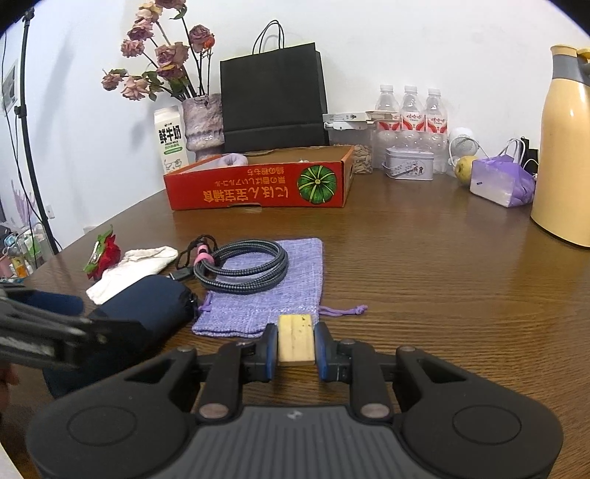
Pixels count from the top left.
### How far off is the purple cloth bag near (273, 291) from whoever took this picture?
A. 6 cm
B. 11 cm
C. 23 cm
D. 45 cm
C

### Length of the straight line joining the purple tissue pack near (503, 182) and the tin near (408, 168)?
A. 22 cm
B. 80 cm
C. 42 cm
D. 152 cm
A

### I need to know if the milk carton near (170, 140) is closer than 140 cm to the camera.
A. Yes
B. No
A

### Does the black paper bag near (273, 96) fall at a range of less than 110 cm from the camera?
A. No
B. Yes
B

